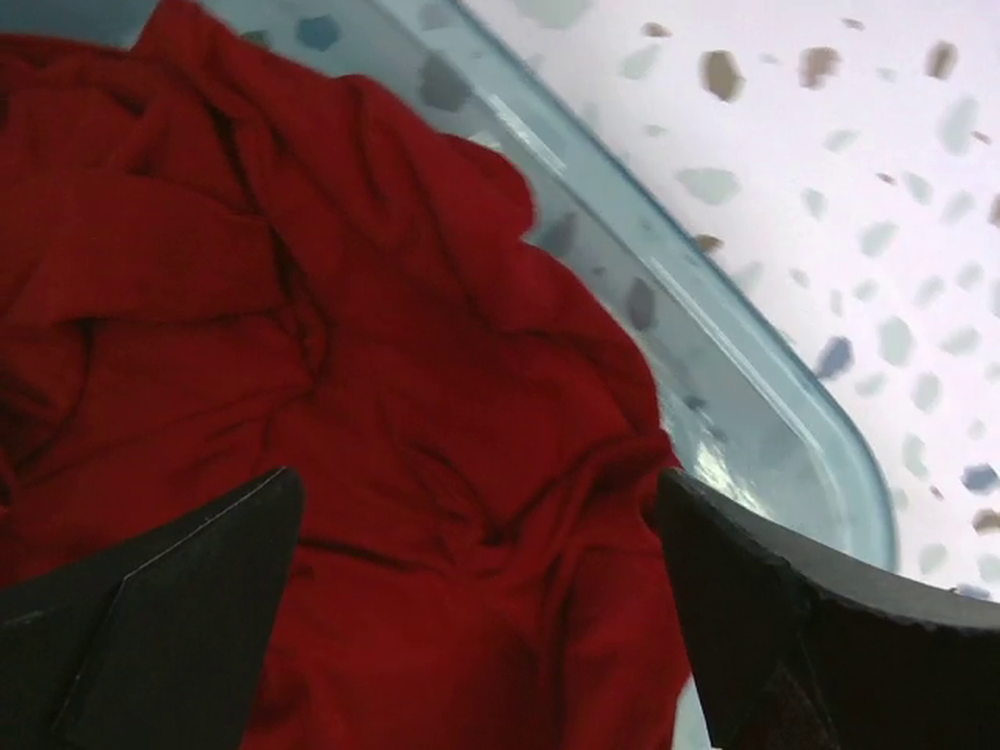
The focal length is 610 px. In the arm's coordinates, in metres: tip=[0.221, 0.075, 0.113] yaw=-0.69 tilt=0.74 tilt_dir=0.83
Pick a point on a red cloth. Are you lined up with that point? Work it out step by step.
Red cloth: pixel (261, 274)
Spot straight below the gripper: (475, 423)
Error right in the picture ≈ -0.070 m
Error up in the picture ≈ 0.053 m
Picture right, in the arm's axes = (cos(yaw), sin(yaw)) = (cos(-0.69), sin(-0.69)) = (0.771, -0.637)
Picture up, in the arm's axes = (-sin(yaw), cos(yaw)) = (0.637, 0.771)
Move = error right × picture right + error up × picture up = -0.070 × (0.771, -0.637) + 0.053 × (0.637, 0.771) = (-0.020, 0.085) m
New position = tip + move = (0.221, 0.075) + (-0.020, 0.085) = (0.201, 0.160) m
Distance to move = √((-0.020)² + 0.085²) = 0.087 m
Lined up (within 0.02 m)? 0.087 ≥ 0.02, so no
